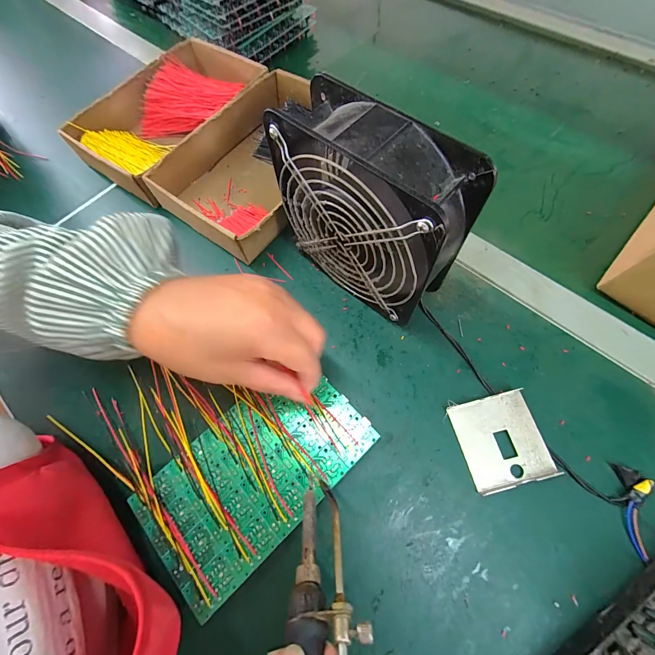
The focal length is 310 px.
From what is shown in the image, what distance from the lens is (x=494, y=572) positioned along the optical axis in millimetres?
225

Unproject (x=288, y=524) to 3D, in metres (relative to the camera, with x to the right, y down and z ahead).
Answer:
(-0.029, 0.145, 0.230)

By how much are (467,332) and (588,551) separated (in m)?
0.183

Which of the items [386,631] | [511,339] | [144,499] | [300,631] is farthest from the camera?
[511,339]

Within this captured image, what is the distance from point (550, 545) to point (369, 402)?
166mm

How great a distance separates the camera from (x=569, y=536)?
0.231 meters

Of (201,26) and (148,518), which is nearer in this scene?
(148,518)

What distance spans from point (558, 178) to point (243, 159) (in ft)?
1.280

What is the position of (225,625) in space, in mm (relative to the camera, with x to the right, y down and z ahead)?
(-77, 225, 235)

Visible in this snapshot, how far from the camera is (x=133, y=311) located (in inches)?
6.79

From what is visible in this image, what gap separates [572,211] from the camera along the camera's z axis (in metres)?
0.358

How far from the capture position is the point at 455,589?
8.76 inches

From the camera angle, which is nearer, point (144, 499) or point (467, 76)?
point (144, 499)

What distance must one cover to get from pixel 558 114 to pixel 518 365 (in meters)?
0.390

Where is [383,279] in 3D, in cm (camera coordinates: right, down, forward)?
(4.5, -3.8, 25.0)

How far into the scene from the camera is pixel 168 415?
259 millimetres

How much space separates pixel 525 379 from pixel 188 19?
665 mm

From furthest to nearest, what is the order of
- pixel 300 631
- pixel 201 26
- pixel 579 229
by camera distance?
pixel 201 26, pixel 579 229, pixel 300 631

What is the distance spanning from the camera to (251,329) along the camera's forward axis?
17.1 centimetres

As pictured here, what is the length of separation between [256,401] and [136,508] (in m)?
0.118

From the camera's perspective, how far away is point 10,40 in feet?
2.408

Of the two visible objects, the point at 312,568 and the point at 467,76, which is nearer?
the point at 312,568

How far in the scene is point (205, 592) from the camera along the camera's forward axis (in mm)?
218
